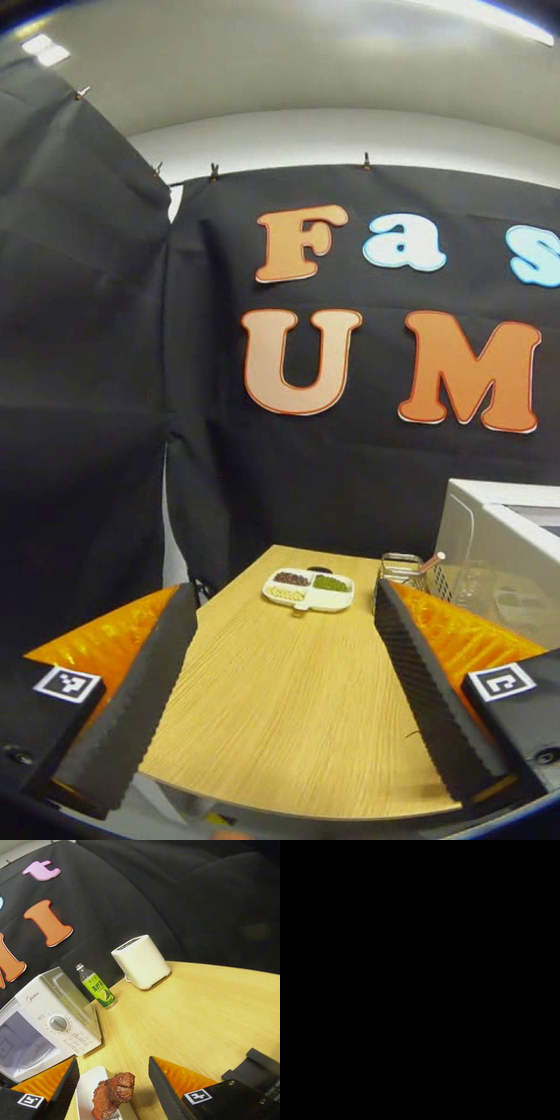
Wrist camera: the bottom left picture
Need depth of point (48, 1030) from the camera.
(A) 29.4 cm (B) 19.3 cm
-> A
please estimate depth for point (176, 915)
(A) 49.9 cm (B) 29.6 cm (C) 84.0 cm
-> C
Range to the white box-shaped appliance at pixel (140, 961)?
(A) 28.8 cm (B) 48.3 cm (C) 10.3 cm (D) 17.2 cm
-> B
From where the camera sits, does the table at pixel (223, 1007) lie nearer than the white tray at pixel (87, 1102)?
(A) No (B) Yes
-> A
